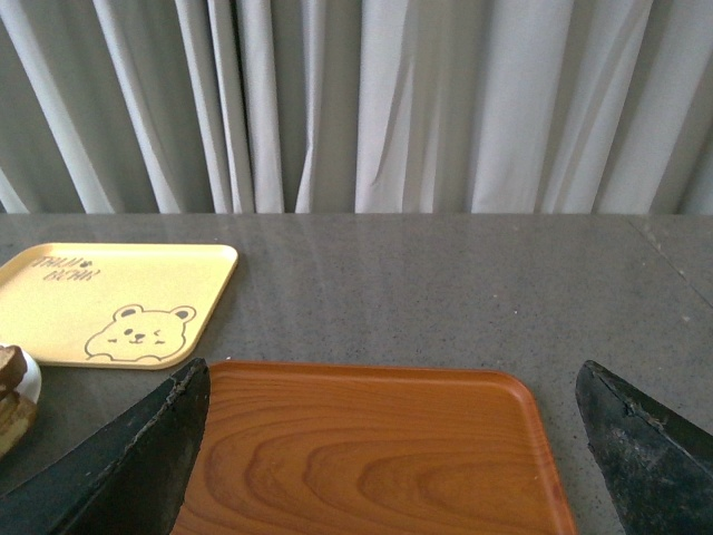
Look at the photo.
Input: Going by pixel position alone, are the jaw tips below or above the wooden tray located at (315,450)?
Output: The jaw tips appear above the wooden tray located at (315,450) in the image.
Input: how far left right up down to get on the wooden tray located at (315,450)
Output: Slide 1.6 in to the left and 9.0 in down.
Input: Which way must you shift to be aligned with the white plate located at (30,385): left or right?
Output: Left for the white plate located at (30,385).
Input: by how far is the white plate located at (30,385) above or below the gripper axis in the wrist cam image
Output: 7.9 in down in the tool frame.
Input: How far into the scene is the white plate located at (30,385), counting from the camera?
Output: Roughly 14.8 in from the viewpoint.
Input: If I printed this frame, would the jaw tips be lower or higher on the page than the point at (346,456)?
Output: The jaw tips are higher in the frame.
